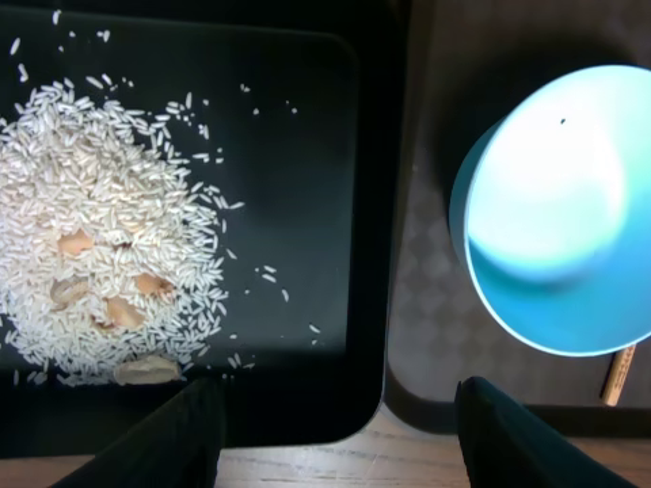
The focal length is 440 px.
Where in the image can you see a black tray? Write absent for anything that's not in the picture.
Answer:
(305, 136)
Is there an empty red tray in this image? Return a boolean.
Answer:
False
